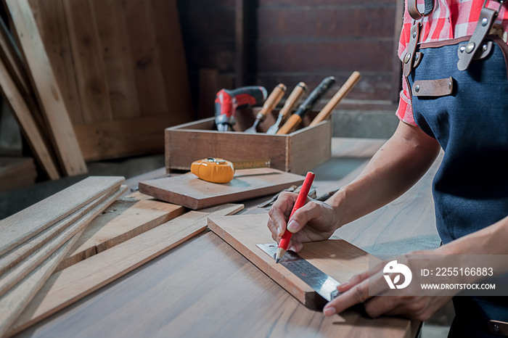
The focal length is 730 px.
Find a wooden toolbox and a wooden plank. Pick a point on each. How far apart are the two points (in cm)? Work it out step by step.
Wooden toolbox: at (249, 145), depth ≈ 171.5 cm
Wooden plank: at (113, 263), depth ≈ 110.6 cm
Gap across the image ≈ 28.2 cm
Depth gap = 171.5 − 110.6 = 60.9 cm
Straight-line distance = √(gap across the image² + depth gap²) = √(28.2² + 60.9²) = 67.1 cm
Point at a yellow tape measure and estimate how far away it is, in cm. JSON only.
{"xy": [223, 168], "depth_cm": 149.0}
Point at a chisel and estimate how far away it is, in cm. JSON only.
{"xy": [307, 106], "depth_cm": 193.4}
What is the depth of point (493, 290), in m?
1.084
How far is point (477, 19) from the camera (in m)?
1.079
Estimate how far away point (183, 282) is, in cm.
106.3
